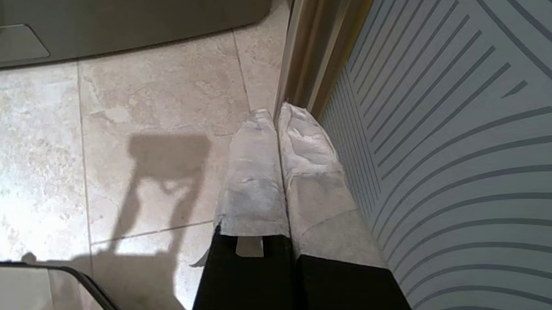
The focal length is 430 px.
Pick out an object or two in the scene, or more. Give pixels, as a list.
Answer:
- striped glass panel (512,131)

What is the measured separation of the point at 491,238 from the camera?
23.4 cm

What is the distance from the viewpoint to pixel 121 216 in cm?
78.3

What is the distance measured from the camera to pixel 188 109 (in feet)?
2.830

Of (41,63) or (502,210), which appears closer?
(502,210)

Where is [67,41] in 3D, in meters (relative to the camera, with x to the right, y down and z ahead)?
(-0.406, -0.220, 0.798)

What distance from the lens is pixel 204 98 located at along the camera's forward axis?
2.862 feet

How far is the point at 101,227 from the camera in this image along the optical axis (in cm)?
77.3

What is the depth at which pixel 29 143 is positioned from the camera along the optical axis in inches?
31.95

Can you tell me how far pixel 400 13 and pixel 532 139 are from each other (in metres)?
0.130

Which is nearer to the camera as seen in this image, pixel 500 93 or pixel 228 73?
pixel 500 93

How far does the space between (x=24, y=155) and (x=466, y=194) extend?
81.4cm

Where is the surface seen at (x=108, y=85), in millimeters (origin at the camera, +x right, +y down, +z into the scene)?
(-349, -143, 864)

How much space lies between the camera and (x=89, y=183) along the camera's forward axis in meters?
0.797

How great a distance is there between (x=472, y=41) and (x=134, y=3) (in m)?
0.670

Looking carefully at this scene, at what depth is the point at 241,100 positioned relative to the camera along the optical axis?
878mm

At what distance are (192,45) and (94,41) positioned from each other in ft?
0.658
